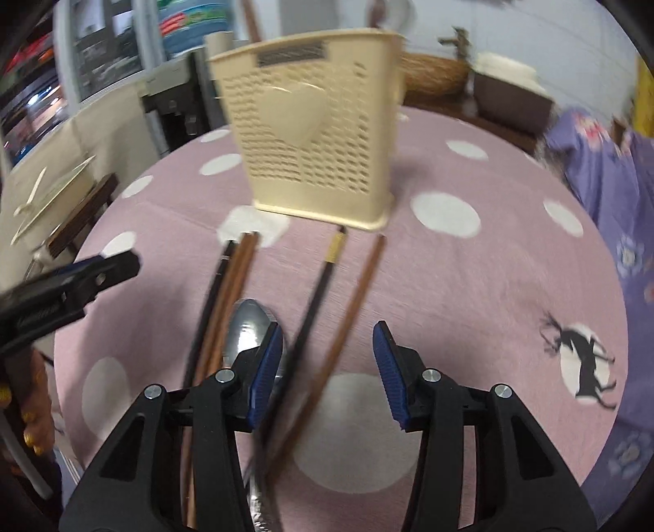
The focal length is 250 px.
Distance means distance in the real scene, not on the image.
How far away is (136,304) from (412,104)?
0.703 metres

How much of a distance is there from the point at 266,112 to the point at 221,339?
0.539 ft

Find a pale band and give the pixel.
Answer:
[334, 248]

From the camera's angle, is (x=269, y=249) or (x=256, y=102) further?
(x=269, y=249)

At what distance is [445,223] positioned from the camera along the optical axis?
0.693 feet

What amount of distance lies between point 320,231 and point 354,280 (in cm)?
6.0

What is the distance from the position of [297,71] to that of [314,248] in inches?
5.30

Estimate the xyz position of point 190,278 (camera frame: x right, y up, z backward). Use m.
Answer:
(-0.115, -0.012, -0.190)

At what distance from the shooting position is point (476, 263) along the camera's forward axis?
178 mm

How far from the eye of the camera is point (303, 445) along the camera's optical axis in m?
0.107

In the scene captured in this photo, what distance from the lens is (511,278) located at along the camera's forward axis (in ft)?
0.537

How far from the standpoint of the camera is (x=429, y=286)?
6.62 inches

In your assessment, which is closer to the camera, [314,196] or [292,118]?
[292,118]

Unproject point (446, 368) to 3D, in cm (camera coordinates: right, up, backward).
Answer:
(7.0, -6.2, -12.8)

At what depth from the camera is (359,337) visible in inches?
5.84

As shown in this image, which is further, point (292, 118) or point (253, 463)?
point (292, 118)

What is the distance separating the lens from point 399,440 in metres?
0.104

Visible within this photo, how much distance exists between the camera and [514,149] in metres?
0.344
